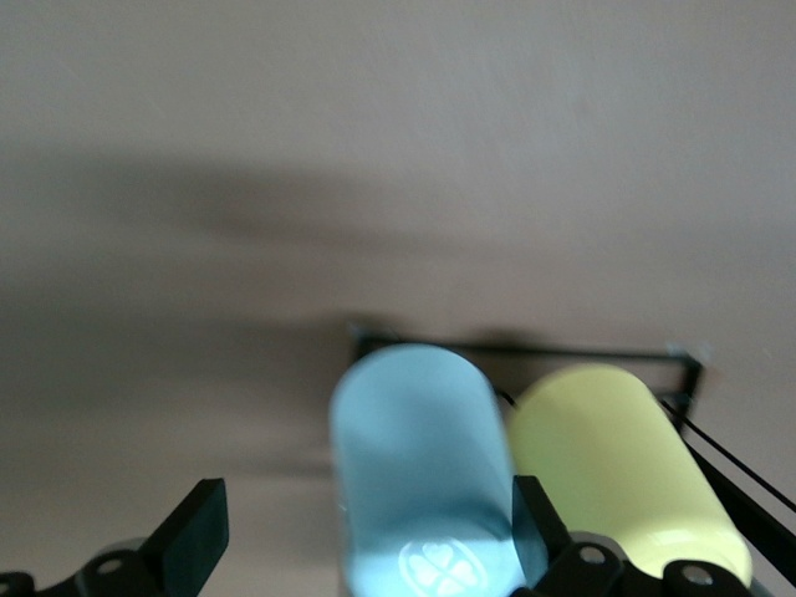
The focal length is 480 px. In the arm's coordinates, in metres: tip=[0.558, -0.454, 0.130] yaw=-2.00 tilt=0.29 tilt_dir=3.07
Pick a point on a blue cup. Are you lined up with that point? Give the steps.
Blue cup: pixel (424, 478)
Where the gripper would land: (371, 486)
Error right in the image: about 0.017 m
Error up in the image: about 0.003 m
Image right, in the arm's axes = (cos(yaw), sin(yaw)) = (cos(-2.00), sin(-2.00)) = (-0.416, -0.909)
Image up, in the arm's axes = (-sin(yaw), cos(yaw)) = (0.909, -0.416)
Move = error right * image right + error up * image up = 0.017 * (-0.416, -0.909) + 0.003 * (0.909, -0.416) = (-0.004, -0.017) m
New position = tip + move = (0.558, -0.454) + (-0.004, -0.017) = (0.554, -0.471) m
Length of the move = sqrt((-0.004)^2 + (-0.017)^2) = 0.017 m
Lined up (within 0.02 m)? 0.017 < 0.02, so yes
